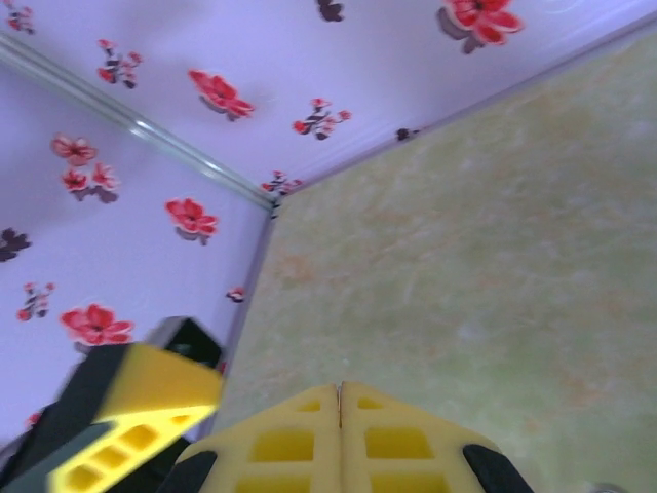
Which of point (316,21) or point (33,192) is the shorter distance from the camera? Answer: point (316,21)
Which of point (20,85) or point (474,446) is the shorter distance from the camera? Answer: point (474,446)
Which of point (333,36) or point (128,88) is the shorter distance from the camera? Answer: point (333,36)
